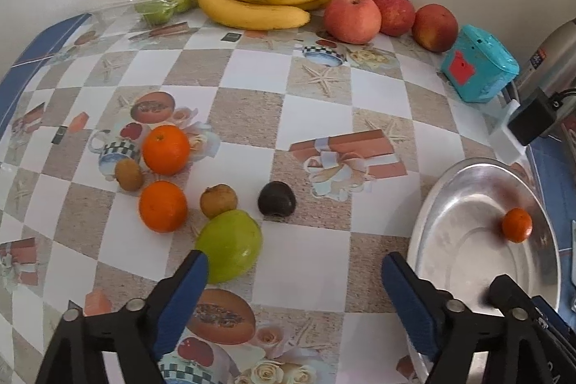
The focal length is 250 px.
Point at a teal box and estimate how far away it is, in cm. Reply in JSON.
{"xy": [478, 65], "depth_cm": 21.7}
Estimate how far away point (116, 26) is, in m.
0.282
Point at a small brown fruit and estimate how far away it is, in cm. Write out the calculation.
Position in the image: (218, 199)
Opposite edges: (200, 207), (235, 192)
Apparent size = sqrt((235 - 200)**2 + (207 - 192)**2) = 38 px
Physical size ~ 2.6 cm
Distance from the camera = focal length * physical size / apparent size = 250 * 2.6 / 38 = 17.1 cm
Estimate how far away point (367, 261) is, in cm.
17.7
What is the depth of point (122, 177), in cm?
16.6
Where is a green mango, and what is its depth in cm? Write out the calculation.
Position in the image: (230, 239)
Opposite edges: (218, 215), (241, 274)
Apparent size = sqrt((241 - 218)**2 + (274 - 215)**2) = 63 px
Physical size ~ 3.9 cm
Distance from the camera = focal length * physical size / apparent size = 250 * 3.9 / 63 = 15.5 cm
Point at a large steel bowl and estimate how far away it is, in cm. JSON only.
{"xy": [458, 245], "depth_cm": 18.6}
